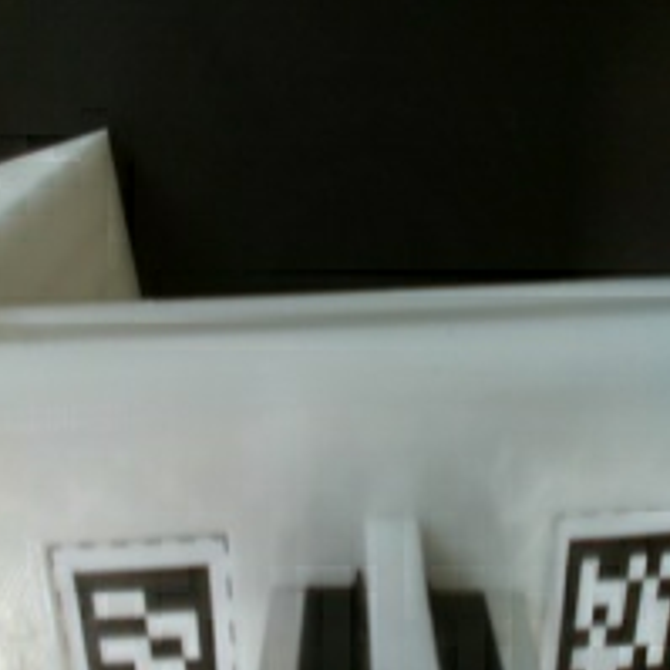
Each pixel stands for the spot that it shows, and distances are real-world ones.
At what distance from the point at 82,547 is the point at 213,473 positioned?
1.9 cm

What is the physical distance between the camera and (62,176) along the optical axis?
8.8cm

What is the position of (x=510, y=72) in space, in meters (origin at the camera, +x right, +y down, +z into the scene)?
(0.038, -0.032, 0.115)

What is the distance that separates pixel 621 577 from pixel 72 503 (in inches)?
2.89

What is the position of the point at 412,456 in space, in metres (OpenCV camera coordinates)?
(0.010, 0.009, 0.068)

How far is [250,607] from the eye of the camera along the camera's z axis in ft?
0.241

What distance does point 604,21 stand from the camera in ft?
0.364

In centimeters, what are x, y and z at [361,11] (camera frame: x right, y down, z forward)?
(0.6, -3.9, 11.5)

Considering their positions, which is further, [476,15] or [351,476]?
[476,15]

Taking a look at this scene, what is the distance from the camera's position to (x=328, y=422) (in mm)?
67

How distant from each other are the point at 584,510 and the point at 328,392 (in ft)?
0.116

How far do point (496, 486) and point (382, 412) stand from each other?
0.016 m

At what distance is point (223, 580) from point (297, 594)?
10 millimetres

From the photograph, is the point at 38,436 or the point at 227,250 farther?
the point at 227,250

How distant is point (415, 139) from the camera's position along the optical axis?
0.393 feet

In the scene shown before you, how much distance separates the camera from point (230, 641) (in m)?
0.075

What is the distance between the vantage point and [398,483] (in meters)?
0.069

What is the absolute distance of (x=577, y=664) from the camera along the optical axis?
0.076m

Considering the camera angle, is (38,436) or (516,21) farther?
(516,21)

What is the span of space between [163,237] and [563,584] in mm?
98

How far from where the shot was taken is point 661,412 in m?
0.066
